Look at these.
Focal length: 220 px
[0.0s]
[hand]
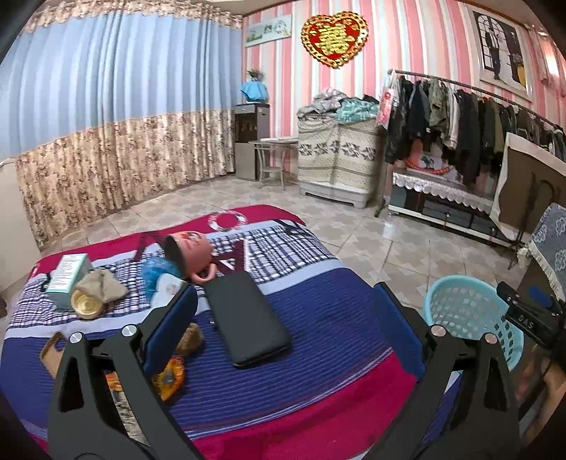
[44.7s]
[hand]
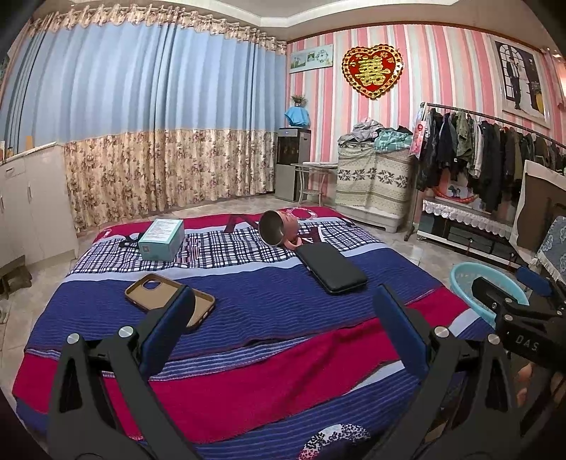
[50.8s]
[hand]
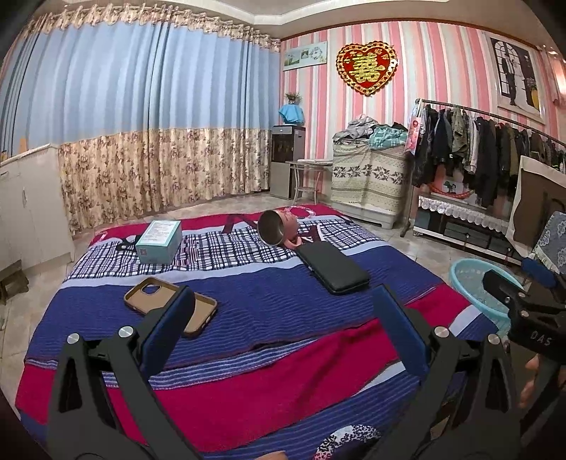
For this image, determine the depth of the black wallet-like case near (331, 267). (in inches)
That's 14.6 in.
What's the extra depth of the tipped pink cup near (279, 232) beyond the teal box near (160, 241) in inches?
By about 3.6 in.
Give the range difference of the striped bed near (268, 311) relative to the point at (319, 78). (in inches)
Estimated -86.2 in.
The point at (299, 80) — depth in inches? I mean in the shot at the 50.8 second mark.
106.0 in.
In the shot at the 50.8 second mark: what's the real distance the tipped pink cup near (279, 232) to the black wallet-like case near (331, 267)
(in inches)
5.3 in
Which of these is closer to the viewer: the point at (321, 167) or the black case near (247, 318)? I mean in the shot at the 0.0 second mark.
The black case near (247, 318), it seems.
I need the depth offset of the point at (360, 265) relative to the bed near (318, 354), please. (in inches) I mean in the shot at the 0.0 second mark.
That's about 38.3 in.
